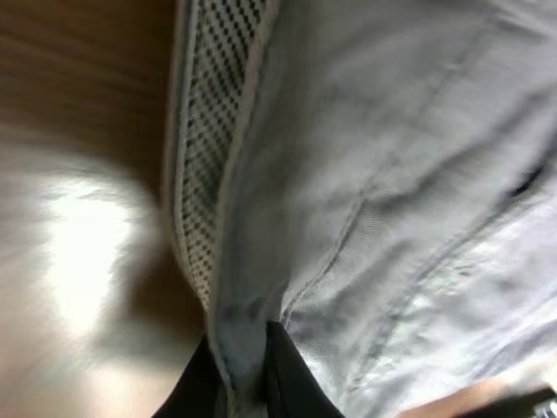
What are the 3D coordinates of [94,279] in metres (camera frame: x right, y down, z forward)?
(-0.052, 0.020, 0.103)

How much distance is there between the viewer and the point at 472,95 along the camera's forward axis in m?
0.13

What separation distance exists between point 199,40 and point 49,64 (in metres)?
0.03

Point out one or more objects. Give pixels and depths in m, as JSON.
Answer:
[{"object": "shorts", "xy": [396, 174], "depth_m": 0.127}]

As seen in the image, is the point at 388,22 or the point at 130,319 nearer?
the point at 388,22

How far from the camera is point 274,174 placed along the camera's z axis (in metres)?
0.10

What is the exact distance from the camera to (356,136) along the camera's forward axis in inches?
4.39

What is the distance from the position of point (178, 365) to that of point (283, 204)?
0.274 feet

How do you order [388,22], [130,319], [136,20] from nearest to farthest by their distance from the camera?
[136,20], [388,22], [130,319]

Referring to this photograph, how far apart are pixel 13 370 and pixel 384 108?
0.452ft

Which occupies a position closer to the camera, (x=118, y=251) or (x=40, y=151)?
(x=40, y=151)

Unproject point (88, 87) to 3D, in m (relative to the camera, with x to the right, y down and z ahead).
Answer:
(-0.039, -0.025, 0.074)

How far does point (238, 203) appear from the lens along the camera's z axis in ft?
0.32

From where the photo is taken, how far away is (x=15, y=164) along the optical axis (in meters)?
0.08

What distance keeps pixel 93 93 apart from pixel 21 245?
0.04 metres

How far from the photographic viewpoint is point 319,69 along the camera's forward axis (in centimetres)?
9.4

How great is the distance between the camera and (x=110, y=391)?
0.14m

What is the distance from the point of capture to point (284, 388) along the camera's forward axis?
6.2 centimetres
